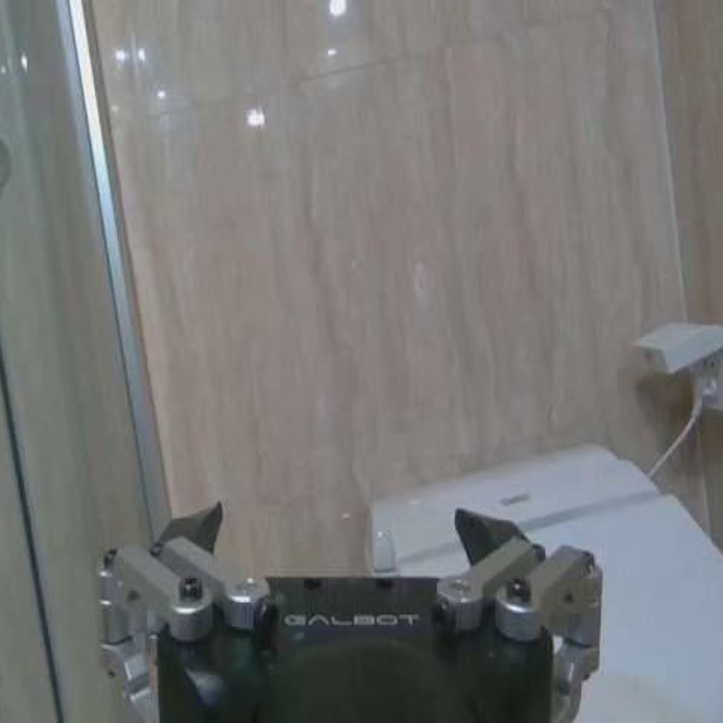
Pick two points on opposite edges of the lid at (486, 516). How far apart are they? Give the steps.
Real size ~ 42.2 cm
Edges: (367, 549), (642, 473)
Apparent size = sqrt((642 - 367)**2 + (549 - 473)**2) = 285 px
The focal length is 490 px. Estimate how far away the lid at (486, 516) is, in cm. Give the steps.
Depth = focal length * real size / apparent size = 490 * 42.2 / 285 = 72.6 cm
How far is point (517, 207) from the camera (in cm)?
96.8
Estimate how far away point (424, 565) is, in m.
0.669
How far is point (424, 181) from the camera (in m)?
0.964
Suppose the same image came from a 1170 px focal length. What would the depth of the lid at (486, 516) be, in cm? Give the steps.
Depth = focal length * real size / apparent size = 1170 * 42.2 / 285 = 173.2 cm
